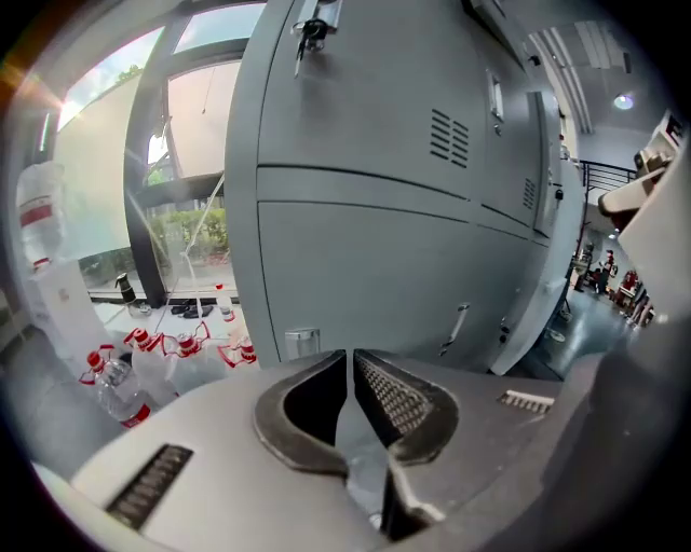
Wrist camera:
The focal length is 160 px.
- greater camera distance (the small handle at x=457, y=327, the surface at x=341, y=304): the small handle at x=457, y=327
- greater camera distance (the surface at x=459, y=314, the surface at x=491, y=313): the surface at x=491, y=313
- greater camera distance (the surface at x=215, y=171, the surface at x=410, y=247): the surface at x=215, y=171
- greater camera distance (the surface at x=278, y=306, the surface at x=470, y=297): the surface at x=470, y=297
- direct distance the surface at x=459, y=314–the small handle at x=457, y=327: 4 centimetres
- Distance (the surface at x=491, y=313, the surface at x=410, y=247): 36 centimetres
